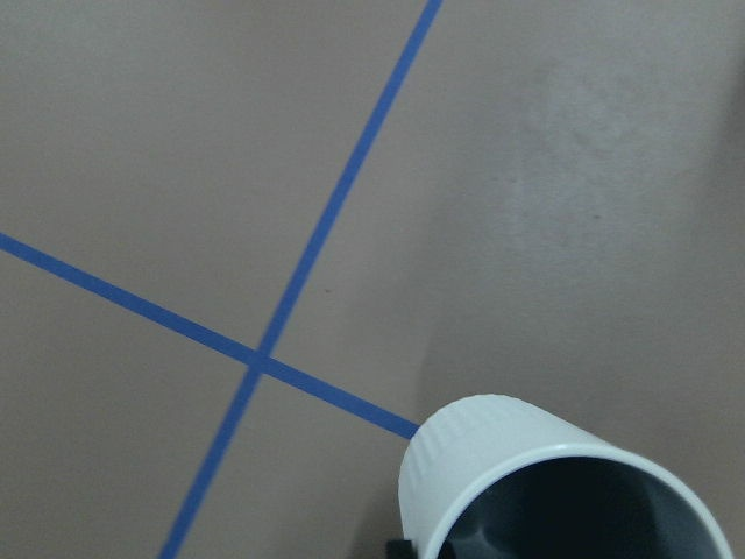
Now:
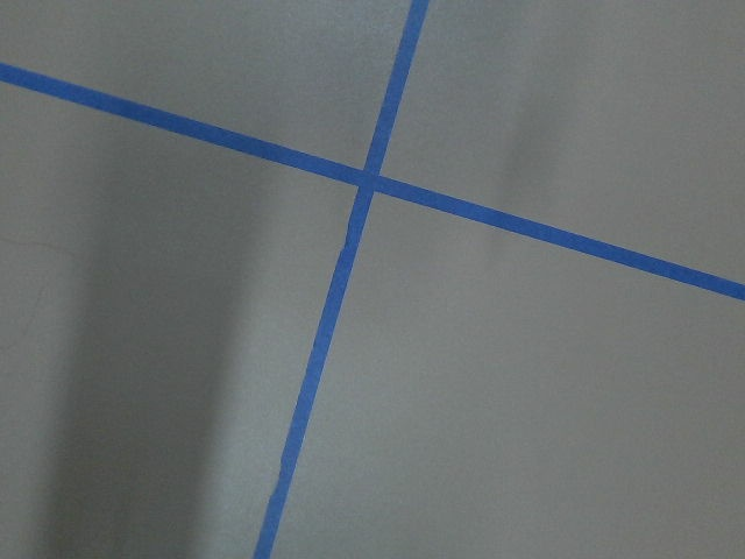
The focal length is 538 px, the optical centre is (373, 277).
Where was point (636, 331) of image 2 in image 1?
out of view
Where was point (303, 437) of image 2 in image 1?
out of view
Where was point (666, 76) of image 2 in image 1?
out of view
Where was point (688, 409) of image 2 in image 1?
out of view
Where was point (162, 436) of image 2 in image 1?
out of view
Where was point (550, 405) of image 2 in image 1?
out of view
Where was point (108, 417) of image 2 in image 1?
out of view
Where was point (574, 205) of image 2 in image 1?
out of view
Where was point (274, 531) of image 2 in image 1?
out of view
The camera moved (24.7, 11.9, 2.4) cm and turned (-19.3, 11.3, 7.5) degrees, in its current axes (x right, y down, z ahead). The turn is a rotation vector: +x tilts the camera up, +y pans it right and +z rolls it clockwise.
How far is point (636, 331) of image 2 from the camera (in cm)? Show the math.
In image 1: out of view, so can't triangulate
Depth: about 34.8 cm
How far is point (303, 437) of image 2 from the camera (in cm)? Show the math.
In image 1: out of view, so can't triangulate
Depth: about 33.5 cm
